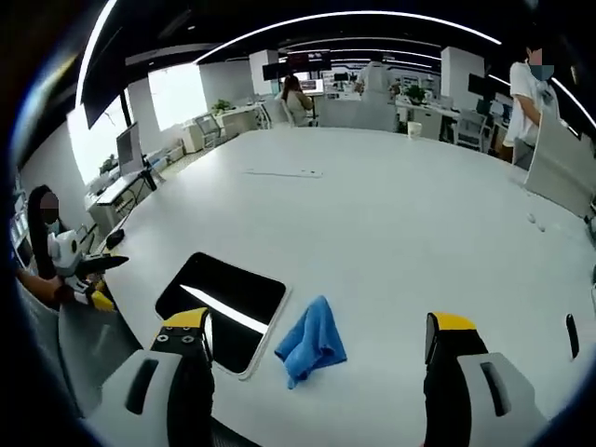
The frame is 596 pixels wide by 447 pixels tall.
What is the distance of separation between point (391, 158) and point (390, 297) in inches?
21.16

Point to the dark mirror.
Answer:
[222, 308]

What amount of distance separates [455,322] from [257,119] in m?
3.993

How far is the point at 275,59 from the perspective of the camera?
12.362ft

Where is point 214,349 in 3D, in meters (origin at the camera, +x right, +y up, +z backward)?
(-0.130, -0.173, -0.209)

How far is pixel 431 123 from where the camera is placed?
2247 mm

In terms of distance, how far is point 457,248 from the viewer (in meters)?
0.301

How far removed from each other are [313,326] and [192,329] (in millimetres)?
170

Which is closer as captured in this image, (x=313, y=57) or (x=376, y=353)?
(x=376, y=353)

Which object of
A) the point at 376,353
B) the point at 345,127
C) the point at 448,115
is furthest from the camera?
the point at 448,115

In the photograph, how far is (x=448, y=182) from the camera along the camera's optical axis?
1.599ft

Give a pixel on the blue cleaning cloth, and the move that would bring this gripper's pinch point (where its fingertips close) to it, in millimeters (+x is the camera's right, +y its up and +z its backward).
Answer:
[310,341], offset (-9, -79, -72)

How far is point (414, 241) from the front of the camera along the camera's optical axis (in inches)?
13.03

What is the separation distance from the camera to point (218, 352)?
8.12 inches

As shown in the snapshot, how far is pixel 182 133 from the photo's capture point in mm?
3278

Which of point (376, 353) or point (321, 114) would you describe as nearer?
point (376, 353)

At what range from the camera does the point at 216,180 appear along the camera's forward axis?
62.9 centimetres

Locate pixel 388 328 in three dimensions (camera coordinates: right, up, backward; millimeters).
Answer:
(108, -138, -221)

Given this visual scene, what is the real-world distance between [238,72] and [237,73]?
0.075m
